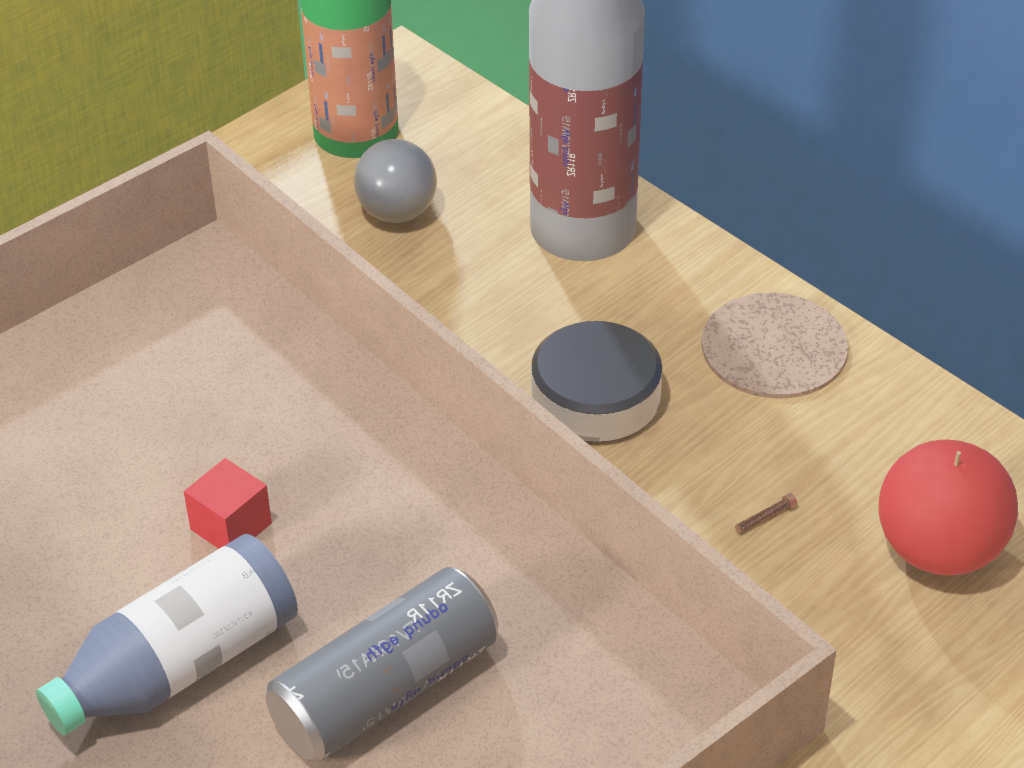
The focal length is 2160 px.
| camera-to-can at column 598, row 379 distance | 1.39 m |
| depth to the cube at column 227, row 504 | 1.31 m |
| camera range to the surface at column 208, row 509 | 1.31 m |
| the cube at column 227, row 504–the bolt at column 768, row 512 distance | 0.33 m |
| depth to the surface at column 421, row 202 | 1.52 m |
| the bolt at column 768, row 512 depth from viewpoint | 1.34 m |
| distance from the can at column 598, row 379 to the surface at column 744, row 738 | 0.30 m |
